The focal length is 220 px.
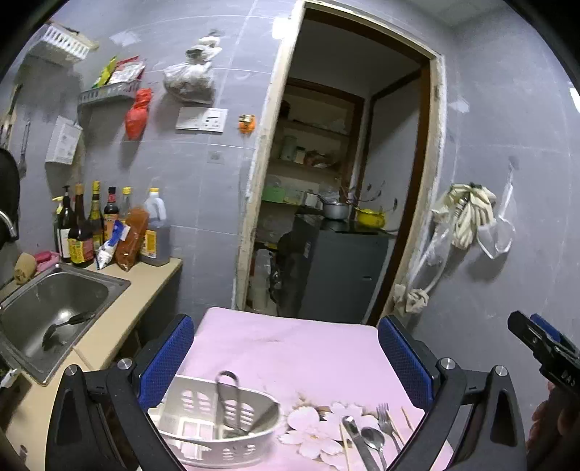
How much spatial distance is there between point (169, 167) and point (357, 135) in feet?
5.655

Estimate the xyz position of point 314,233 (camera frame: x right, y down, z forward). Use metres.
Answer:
(0.151, -0.103, 1.210)

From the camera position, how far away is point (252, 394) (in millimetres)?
201

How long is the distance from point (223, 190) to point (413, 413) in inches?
31.39

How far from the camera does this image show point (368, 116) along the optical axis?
1.661m

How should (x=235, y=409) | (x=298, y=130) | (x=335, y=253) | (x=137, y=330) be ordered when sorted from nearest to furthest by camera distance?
(x=235, y=409) < (x=137, y=330) < (x=335, y=253) < (x=298, y=130)

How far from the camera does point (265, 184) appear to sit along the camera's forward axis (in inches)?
73.05

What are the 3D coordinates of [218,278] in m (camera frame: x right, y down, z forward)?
(-0.253, 0.094, 0.795)

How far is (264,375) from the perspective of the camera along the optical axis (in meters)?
0.357

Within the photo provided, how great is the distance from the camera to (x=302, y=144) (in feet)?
6.251

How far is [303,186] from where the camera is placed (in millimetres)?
2035

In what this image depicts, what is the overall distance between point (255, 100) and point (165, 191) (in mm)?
434

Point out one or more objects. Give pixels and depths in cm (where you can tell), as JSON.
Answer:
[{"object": "doorway", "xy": [337, 203], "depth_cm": 145.8}, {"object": "knife", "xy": [357, 440]}, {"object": "fork", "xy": [386, 420], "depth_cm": 28.1}, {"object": "grey cabinet", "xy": [344, 275], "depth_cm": 127.3}, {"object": "white slotted utensil basket", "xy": [218, 428], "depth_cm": 22.4}, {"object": "pink tablecloth", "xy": [290, 348], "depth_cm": 44.2}]

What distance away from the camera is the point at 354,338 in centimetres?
51.7

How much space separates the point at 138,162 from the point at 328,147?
68.81 inches

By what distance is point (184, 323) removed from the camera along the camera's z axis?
9.6cm

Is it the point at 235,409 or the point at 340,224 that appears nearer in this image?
the point at 235,409

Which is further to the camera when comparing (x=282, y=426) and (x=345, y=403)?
(x=345, y=403)
